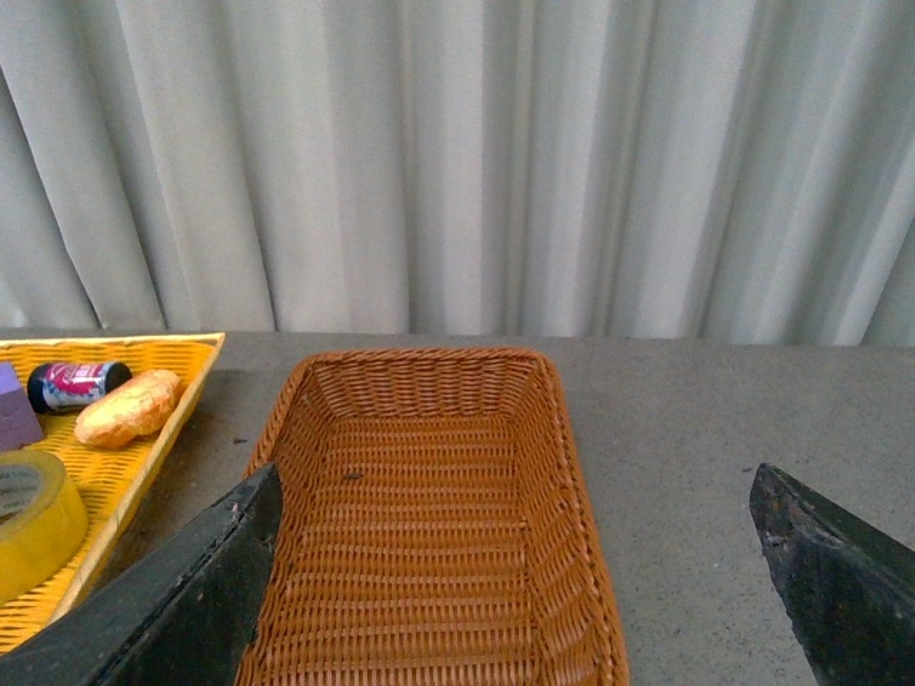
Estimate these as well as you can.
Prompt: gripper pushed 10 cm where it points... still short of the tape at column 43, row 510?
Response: yep

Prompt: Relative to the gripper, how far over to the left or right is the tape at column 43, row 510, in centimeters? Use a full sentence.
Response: The TCP must translate sideways to align with the tape at column 43, row 510, by 29.6 cm left.

